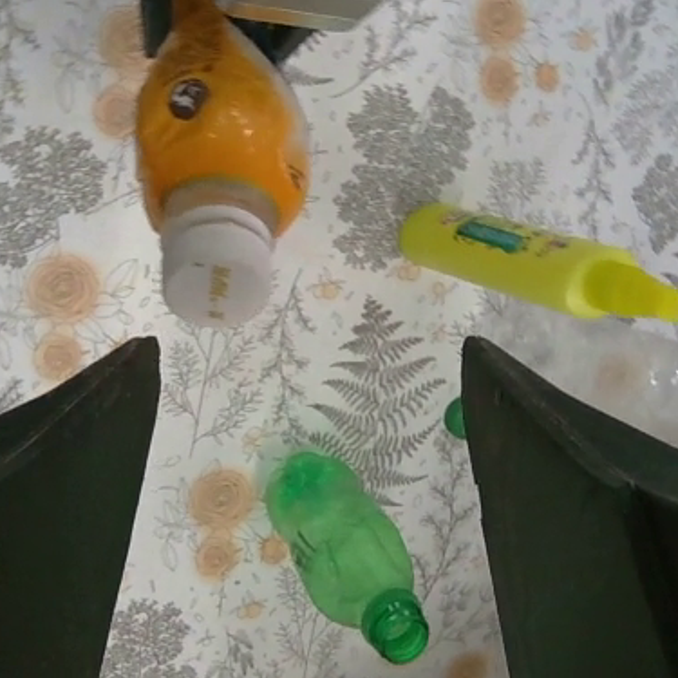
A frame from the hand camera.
Which of the slim yellow bottle at pixel (579, 277) or the green bottle at pixel (355, 566) would a right-to-left scan of the image pass over first? Answer: the slim yellow bottle
If a scanner bar swept this photo starting at its right side, which would it pass over sooner, the green bottle at pixel (355, 566) or the slim yellow bottle at pixel (579, 277)? Answer: the slim yellow bottle
Does reaching the green bottle at pixel (355, 566) with the camera take a longer move than reaching the white cap at pixel (217, 246)? Answer: yes
